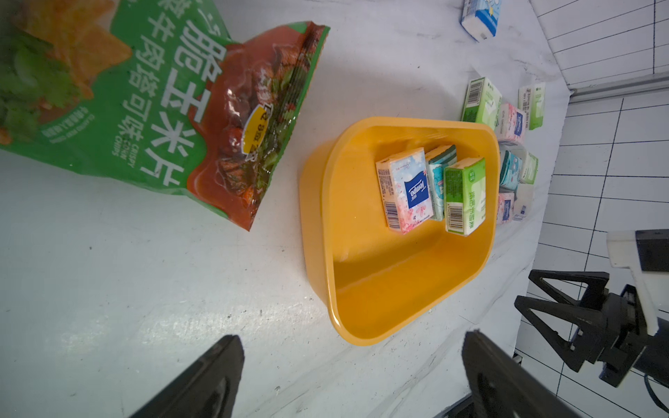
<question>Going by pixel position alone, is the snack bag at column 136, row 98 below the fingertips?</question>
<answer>No.</answer>
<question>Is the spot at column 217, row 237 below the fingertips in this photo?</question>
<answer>No.</answer>
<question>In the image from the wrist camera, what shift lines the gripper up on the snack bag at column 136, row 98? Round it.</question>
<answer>Left by 0.09 meters; up by 0.08 meters.</answer>
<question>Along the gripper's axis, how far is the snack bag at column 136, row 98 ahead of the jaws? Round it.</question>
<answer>0.05 meters.</answer>
